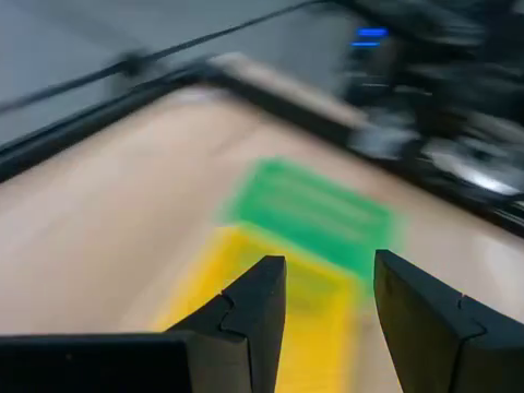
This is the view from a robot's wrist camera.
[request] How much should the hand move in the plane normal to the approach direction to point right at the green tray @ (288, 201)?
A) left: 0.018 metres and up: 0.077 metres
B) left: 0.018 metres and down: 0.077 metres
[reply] B
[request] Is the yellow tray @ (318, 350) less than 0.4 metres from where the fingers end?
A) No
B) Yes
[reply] B
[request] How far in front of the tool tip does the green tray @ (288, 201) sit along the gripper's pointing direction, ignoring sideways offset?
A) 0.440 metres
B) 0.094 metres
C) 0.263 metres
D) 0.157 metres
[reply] C
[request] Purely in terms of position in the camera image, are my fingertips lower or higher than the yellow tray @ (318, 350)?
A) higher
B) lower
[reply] A
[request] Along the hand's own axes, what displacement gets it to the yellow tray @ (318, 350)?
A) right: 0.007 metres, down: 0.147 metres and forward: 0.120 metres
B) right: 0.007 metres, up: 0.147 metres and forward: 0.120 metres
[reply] A
